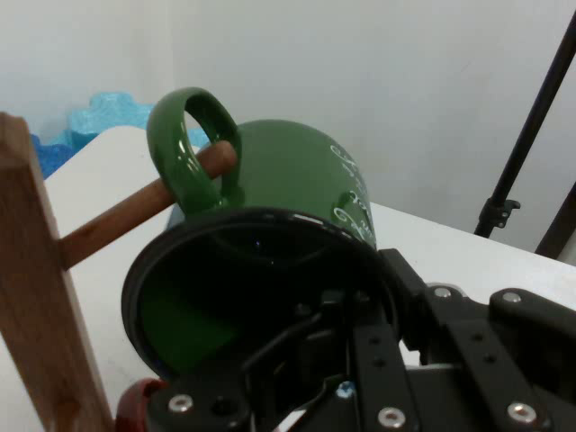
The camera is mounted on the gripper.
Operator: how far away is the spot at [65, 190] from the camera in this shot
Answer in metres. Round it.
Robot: 0.58 metres.
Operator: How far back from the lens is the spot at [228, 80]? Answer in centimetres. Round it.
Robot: 105 centimetres.
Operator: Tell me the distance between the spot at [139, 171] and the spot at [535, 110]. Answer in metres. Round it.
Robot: 0.46 metres.
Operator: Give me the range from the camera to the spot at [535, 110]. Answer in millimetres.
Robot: 632 millimetres.
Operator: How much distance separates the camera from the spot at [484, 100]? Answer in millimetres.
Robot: 918 millimetres.
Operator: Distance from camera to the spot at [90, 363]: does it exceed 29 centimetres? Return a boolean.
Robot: False
